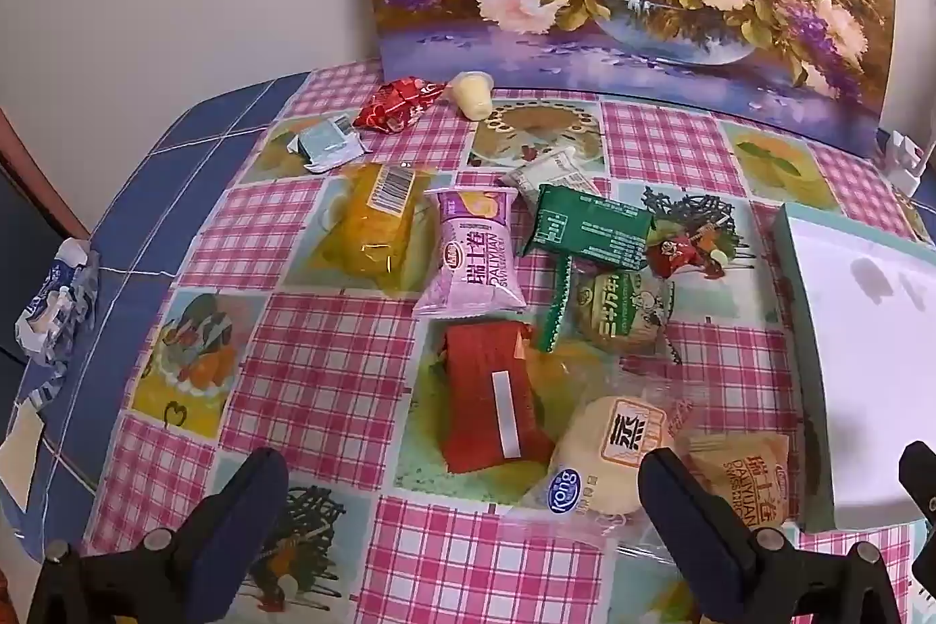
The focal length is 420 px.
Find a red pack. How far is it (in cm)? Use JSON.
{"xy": [494, 424], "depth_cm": 19.6}
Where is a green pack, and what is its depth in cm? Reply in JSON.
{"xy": [576, 222], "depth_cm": 24.1}
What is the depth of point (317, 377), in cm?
25.2
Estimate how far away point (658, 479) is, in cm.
9.2
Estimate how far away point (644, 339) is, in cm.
20.8
